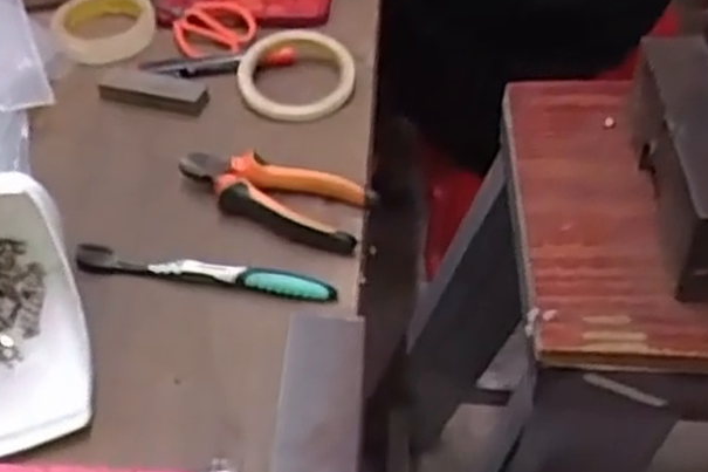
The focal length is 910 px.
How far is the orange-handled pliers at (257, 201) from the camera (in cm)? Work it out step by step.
Edges: (190, 153), (366, 208)
Real size across the view ≈ 13.7 cm
Size in pixels = √((366 − 190)² + (208 − 153)²) = 184 px
Depth = focal length × real size ÷ size in pixels = 910 × 13.7 ÷ 184 = 67.8 cm
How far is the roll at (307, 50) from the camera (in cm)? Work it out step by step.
Edges: (236, 75), (355, 75)
Real size across the view ≈ 10.3 cm
Size in pixels = 355 − 236 = 119 px
Depth = focal length × real size ÷ size in pixels = 910 × 10.3 ÷ 119 = 78.8 cm
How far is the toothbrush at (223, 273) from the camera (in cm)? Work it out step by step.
Edges: (75, 255), (337, 291)
Real size across the view ≈ 18.3 cm
Size in pixels = √((337 − 75)² + (291 − 255)²) = 264 px
Depth = focal length × real size ÷ size in pixels = 910 × 18.3 ÷ 264 = 63.1 cm
